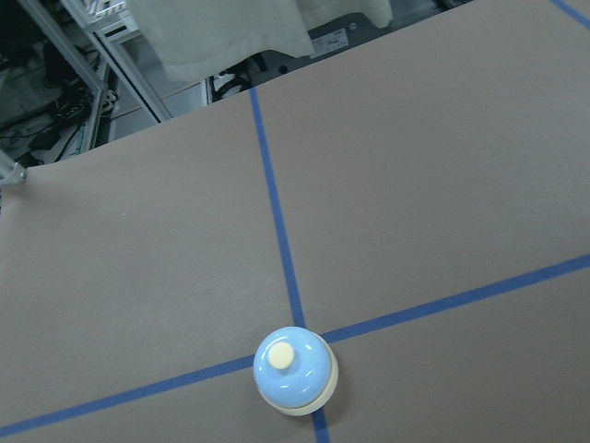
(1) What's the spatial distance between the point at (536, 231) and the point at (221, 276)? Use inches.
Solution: 11.7 inches.
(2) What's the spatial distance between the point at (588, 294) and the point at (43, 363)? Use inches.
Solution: 20.2 inches.
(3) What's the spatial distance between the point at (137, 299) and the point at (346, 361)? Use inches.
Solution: 9.5 inches.
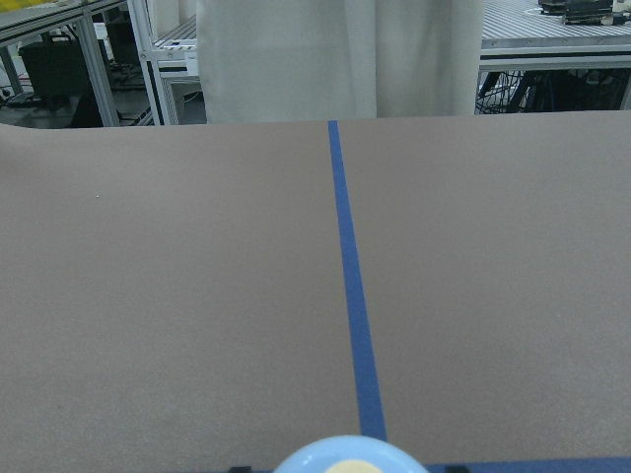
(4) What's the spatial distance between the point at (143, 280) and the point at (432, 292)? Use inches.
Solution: 7.0 inches.
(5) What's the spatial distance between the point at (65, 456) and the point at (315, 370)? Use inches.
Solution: 4.4 inches.
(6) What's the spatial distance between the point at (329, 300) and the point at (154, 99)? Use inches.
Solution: 39.1 inches.
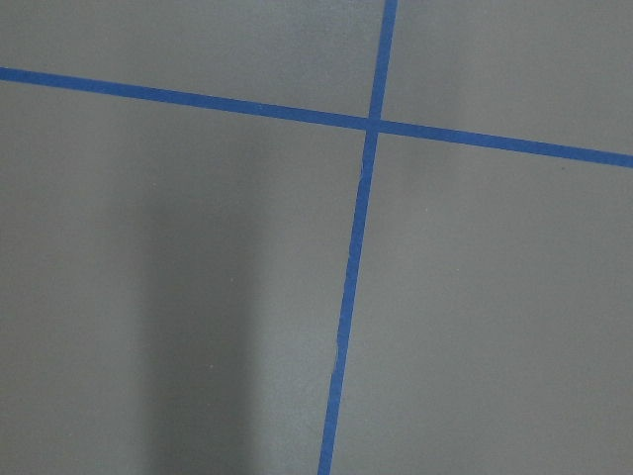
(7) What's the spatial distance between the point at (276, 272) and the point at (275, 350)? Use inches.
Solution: 2.6 inches.
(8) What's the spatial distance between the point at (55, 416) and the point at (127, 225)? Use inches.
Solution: 6.8 inches.
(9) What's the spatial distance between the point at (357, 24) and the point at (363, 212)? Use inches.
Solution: 6.1 inches.
